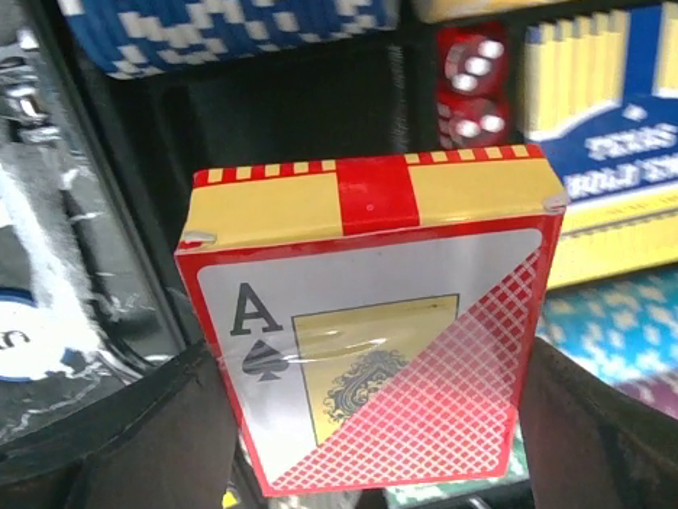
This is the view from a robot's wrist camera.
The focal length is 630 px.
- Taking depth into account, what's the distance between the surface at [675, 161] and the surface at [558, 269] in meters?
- about 0.050 metres
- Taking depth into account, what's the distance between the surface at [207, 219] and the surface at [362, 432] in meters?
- about 0.064 metres
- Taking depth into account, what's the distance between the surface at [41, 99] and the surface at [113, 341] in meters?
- about 0.102 metres
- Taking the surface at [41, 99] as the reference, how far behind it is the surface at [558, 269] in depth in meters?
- about 0.056 metres
